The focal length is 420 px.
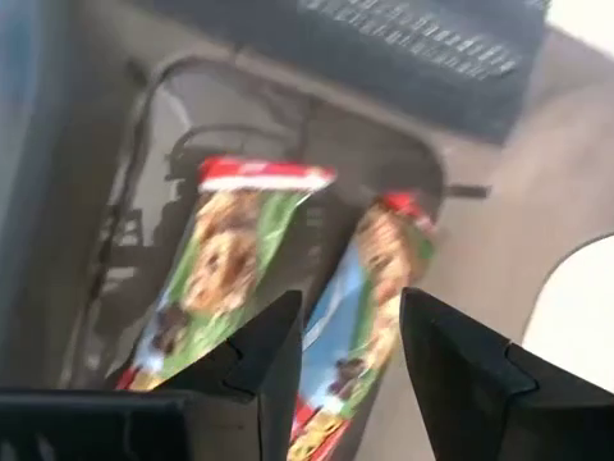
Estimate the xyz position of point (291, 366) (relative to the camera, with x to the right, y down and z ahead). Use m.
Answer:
(-0.003, 0.027, 0.083)

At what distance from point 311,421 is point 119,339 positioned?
7.6 centimetres

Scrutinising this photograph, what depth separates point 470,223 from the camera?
0.19 metres

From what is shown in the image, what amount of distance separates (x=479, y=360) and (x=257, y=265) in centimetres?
8.1

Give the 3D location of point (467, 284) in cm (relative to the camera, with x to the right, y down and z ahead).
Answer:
(7.4, 2.5, 19.1)

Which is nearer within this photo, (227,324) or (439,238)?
(227,324)

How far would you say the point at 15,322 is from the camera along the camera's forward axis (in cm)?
13.9

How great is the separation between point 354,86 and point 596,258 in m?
0.15

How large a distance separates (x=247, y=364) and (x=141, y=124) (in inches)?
4.34

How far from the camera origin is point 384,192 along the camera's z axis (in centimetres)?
17.4

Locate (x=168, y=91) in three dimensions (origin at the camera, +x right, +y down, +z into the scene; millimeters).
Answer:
(-49, -49, 146)

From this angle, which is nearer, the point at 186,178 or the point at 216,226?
the point at 216,226

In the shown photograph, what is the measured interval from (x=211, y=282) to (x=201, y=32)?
8.9cm

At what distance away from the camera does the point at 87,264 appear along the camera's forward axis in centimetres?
14.5

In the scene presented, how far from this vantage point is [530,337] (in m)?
0.21

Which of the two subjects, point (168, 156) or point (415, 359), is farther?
point (168, 156)

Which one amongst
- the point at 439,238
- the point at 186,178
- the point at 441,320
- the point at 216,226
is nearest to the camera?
the point at 441,320

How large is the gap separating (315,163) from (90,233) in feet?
0.28

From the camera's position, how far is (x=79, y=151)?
14.0 centimetres

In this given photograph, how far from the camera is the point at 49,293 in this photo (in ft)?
0.47

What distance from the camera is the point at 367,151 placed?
17.0 cm

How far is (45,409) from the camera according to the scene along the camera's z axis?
0.03 m

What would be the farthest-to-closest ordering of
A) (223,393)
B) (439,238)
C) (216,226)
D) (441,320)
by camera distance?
(439,238) > (216,226) > (441,320) > (223,393)
